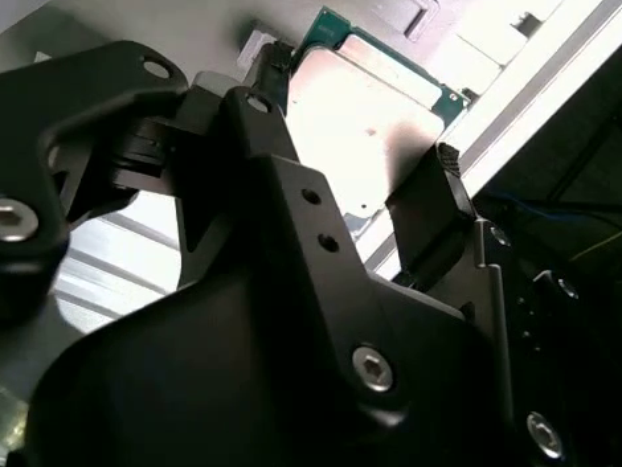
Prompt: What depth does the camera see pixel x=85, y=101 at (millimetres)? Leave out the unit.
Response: 88

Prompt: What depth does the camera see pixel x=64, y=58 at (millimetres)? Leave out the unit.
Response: 94

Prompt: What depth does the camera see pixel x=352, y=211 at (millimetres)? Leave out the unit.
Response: 169

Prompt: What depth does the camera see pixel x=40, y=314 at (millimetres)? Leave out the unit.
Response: 68

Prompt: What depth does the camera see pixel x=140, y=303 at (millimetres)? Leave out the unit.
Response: 337

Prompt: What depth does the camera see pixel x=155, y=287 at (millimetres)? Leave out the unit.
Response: 332

